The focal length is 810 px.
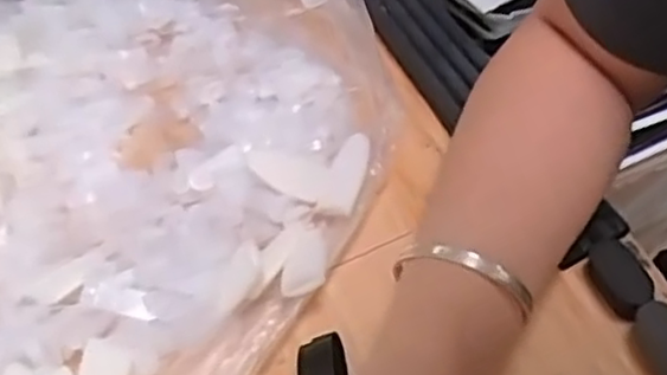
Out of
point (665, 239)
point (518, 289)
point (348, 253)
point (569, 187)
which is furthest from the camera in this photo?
point (665, 239)

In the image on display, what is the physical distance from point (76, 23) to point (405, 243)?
276mm

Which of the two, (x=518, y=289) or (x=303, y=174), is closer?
(x=518, y=289)

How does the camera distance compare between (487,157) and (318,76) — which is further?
(318,76)

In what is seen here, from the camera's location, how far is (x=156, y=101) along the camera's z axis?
0.511 metres

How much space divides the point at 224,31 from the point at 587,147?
0.847 feet

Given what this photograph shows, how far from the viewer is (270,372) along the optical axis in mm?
382

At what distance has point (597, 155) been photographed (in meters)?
0.361

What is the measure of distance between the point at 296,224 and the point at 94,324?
0.108 meters

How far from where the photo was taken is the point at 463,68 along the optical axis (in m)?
0.482

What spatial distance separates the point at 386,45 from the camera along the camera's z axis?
48.5 cm

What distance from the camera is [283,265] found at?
1.299 feet

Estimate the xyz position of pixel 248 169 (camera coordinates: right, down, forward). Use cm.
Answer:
(-4.6, -1.0, 43.9)

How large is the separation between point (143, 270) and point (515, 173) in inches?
7.54

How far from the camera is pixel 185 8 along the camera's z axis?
0.538m

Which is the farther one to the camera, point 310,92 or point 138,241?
point 310,92

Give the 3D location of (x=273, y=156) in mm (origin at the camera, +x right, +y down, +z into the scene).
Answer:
(-33, -17, 442)

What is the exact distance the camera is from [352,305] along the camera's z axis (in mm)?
393

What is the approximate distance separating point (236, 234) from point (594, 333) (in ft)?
0.590

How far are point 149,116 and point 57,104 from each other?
5.6 centimetres

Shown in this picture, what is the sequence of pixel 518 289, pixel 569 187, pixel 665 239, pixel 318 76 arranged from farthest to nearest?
pixel 665 239, pixel 318 76, pixel 569 187, pixel 518 289

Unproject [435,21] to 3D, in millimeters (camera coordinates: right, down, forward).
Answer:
(65, -106, 510)

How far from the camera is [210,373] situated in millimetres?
380
